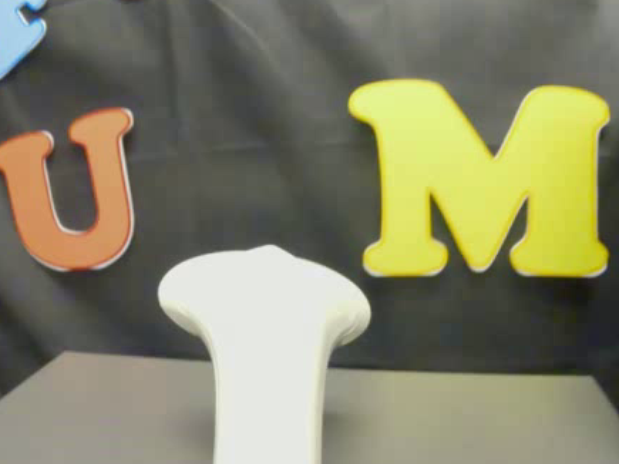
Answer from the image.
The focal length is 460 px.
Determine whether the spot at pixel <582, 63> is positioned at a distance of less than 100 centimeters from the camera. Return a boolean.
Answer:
True
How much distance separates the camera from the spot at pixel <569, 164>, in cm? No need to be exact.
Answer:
Estimated at 59 centimeters.
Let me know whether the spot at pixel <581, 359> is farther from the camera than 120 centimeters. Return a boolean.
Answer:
False
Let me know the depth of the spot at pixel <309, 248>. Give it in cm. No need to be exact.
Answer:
About 63 centimeters.
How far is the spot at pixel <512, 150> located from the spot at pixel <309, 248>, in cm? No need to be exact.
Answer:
approx 33 centimeters
